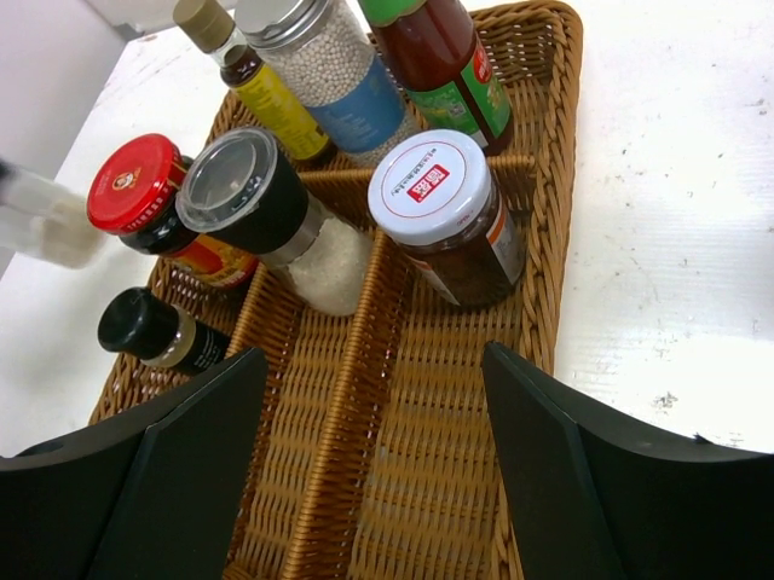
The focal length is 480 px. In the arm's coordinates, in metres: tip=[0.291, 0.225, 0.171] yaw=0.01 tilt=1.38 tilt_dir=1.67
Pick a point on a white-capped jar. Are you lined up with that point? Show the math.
White-capped jar: at (437, 202)
Where the gripper would land if it went straight down: (492, 438)
Offset right in the image: about 0.011 m, ignoring height (the point only appears left of the landing spot because of the viewpoint)
Offset up in the image: about 0.089 m
Image right, in the arm's axes = (cos(yaw), sin(yaw)) = (cos(0.01), sin(0.01)) = (1.000, 0.010)
Image up, in the arm's axes = (-sin(yaw), cos(yaw)) = (-0.010, 1.000)
Move = offset right * image right + offset up * image up = 0.011 * (1.000, 0.010) + 0.089 * (-0.010, 1.000) = (0.010, 0.089) m
Target = tip + move = (0.291, 0.225) + (0.010, 0.089) = (0.301, 0.314) m
Distance to move = sqrt(0.010^2 + 0.089^2) = 0.090 m
Lined up (within 0.02 m)? 0.090 >= 0.02, so no
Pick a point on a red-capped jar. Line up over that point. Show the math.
Red-capped jar: at (130, 204)
Where the gripper would land if it went straight down: (492, 438)
Offset right in the image: about -0.151 m
Offset up in the image: about 0.114 m
Image right, in the arm's axes = (cos(yaw), sin(yaw)) = (cos(0.01), sin(0.01)) = (1.000, 0.010)
Image up, in the arm's axes = (-sin(yaw), cos(yaw)) = (-0.010, 1.000)
Move = offset right * image right + offset up * image up = -0.151 * (1.000, 0.010) + 0.114 * (-0.010, 1.000) = (-0.152, 0.112) m
Target = tip + move = (0.291, 0.225) + (-0.152, 0.112) = (0.139, 0.337) m
Distance to move = sqrt((-0.152)^2 + 0.112^2) = 0.189 m
Lined up already (within 0.02 m)? 0.189 >= 0.02, so no
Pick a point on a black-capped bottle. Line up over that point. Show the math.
Black-capped bottle: at (143, 326)
Where the gripper would land if it went straight down: (492, 438)
Offset right in the image: about -0.165 m
Offset up in the image: about 0.058 m
Image right, in the arm's axes = (cos(yaw), sin(yaw)) = (cos(0.01), sin(0.01)) = (1.000, 0.010)
Image up, in the arm's axes = (-sin(yaw), cos(yaw)) = (-0.010, 1.000)
Move = offset right * image right + offset up * image up = -0.165 * (1.000, 0.010) + 0.058 * (-0.010, 1.000) = (-0.166, 0.056) m
Target = tip + move = (0.291, 0.225) + (-0.166, 0.056) = (0.125, 0.281) m
Distance to move = sqrt((-0.166)^2 + 0.056^2) = 0.175 m
Lined up already (within 0.02 m)? 0.175 >= 0.02, so no
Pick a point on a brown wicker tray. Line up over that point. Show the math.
Brown wicker tray: at (375, 477)
Where the gripper would land if it went straight down: (492, 438)
Offset right in the image: about -0.071 m
Offset up in the image: about -0.017 m
Image right, in the arm's axes = (cos(yaw), sin(yaw)) = (cos(0.01), sin(0.01)) = (1.000, 0.010)
Image up, in the arm's axes = (-sin(yaw), cos(yaw)) = (-0.010, 1.000)
Move = offset right * image right + offset up * image up = -0.071 * (1.000, 0.010) + (-0.017) * (-0.010, 1.000) = (-0.071, -0.018) m
Target = tip + move = (0.291, 0.225) + (-0.071, -0.018) = (0.220, 0.207) m
Distance to move = sqrt((-0.071)^2 + (-0.018)^2) = 0.073 m
Lined up already (within 0.02 m)? 0.073 >= 0.02, so no
